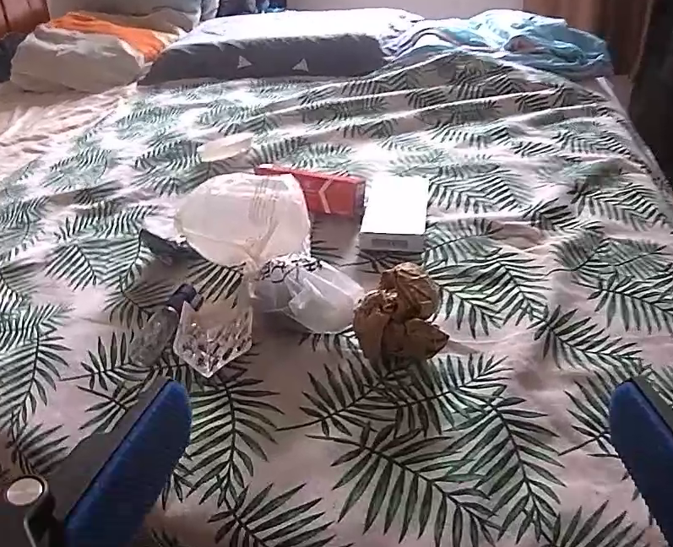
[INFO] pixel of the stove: stove not visible
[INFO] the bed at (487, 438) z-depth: 13 inches
